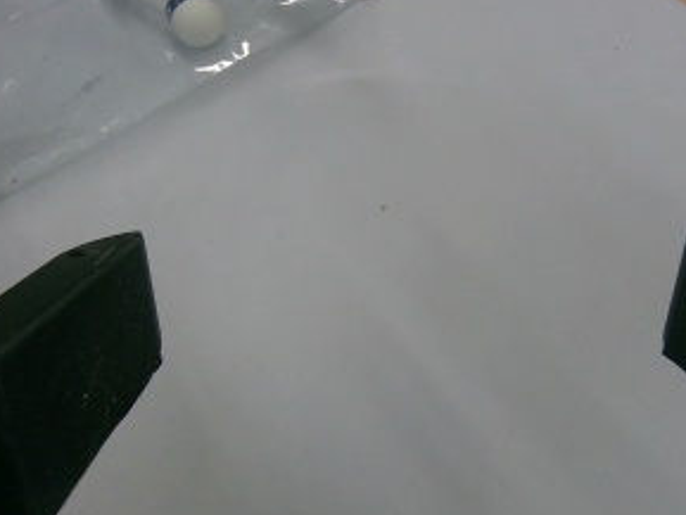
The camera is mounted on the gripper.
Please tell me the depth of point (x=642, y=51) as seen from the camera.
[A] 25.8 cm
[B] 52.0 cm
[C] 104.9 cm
[A] 25.8 cm
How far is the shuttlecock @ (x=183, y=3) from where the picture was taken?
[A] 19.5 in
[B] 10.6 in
[B] 10.6 in
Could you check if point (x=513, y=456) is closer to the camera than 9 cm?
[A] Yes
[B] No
[B] No
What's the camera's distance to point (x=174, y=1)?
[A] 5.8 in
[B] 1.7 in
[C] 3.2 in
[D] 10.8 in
[D] 10.8 in
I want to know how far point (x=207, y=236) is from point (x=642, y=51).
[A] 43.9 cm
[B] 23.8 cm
[B] 23.8 cm
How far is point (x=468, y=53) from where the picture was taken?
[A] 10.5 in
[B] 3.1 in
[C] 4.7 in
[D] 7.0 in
[A] 10.5 in
